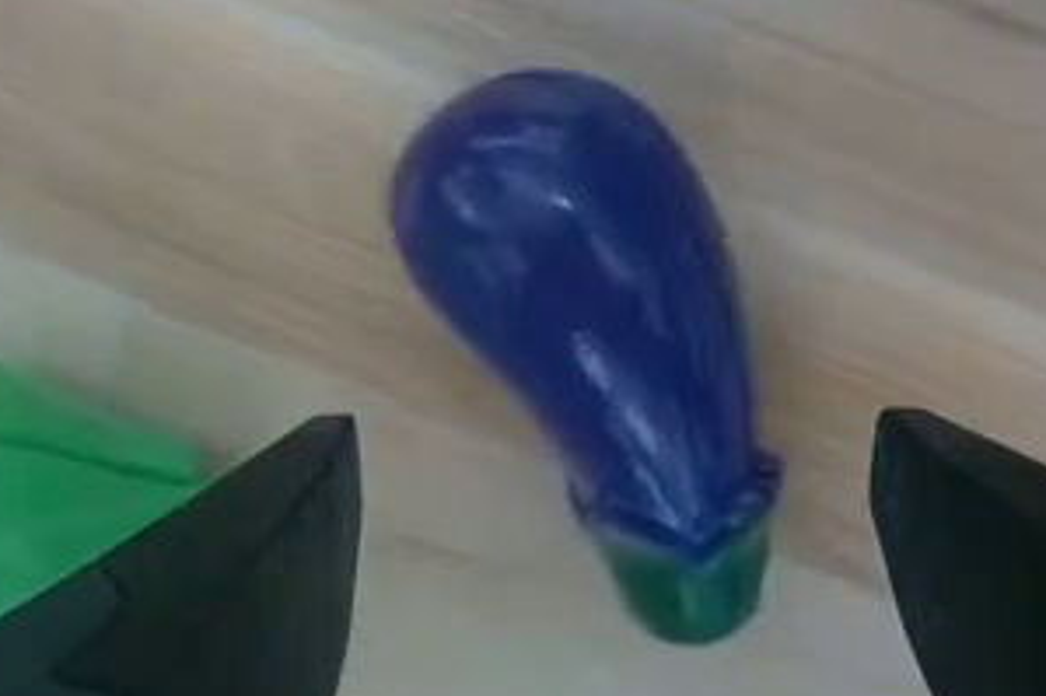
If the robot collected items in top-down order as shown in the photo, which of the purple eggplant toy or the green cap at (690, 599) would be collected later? the green cap
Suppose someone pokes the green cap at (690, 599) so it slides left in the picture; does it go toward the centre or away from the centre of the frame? toward the centre
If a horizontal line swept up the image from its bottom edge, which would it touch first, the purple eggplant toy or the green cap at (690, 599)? the green cap
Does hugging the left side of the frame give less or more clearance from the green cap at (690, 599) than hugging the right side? more
